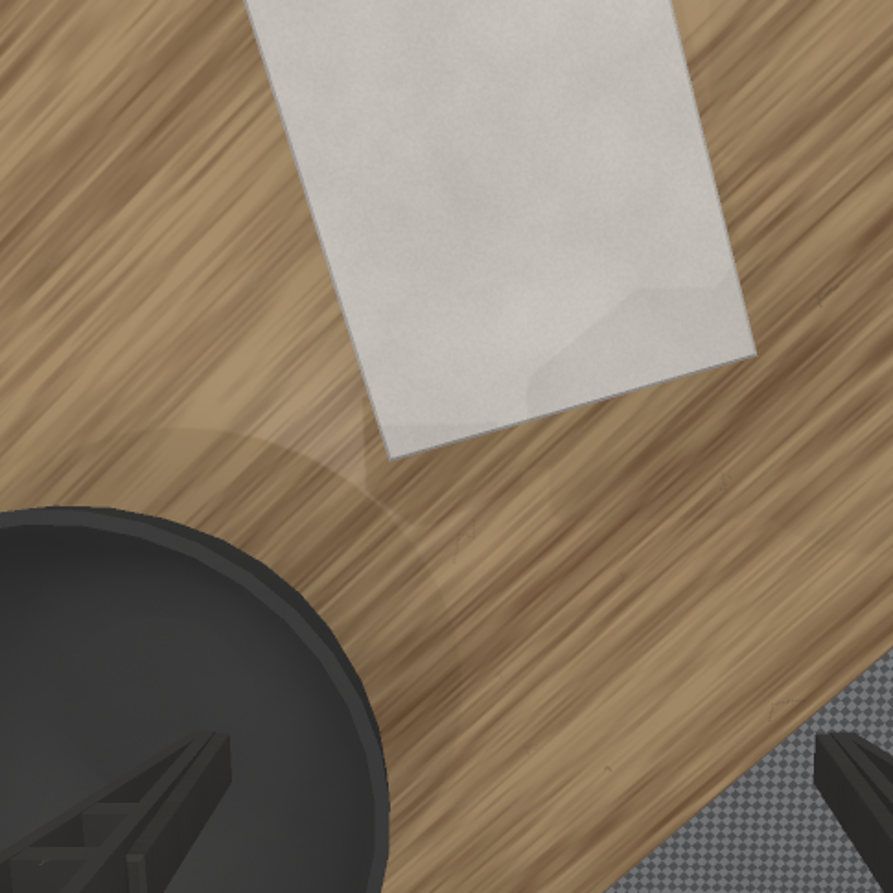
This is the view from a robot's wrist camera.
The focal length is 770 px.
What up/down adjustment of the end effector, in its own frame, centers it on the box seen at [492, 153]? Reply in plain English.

You need 9.6 cm up.

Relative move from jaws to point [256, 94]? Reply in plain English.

Estimate: 6.2 cm to the left, 11.3 cm up and 8.6 cm forward.

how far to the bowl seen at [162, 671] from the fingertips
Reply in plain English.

I'd put it at 12.6 cm.

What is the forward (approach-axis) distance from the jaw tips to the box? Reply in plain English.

Approximately 6.7 cm.

